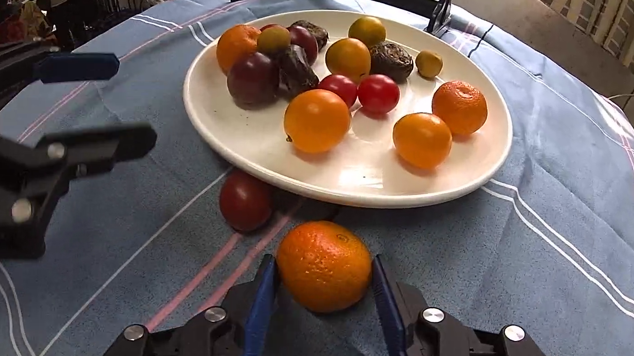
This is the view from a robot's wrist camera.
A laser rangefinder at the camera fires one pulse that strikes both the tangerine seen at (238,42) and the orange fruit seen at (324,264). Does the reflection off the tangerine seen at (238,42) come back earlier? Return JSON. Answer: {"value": "no"}
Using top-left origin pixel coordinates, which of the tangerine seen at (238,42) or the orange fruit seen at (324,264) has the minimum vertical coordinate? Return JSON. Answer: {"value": "the tangerine"}
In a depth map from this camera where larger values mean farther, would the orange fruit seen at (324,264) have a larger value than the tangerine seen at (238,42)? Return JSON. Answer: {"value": "no"}
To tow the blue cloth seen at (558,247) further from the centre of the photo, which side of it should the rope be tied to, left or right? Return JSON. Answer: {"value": "right"}
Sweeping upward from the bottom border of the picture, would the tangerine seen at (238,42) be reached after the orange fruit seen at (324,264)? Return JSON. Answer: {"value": "yes"}
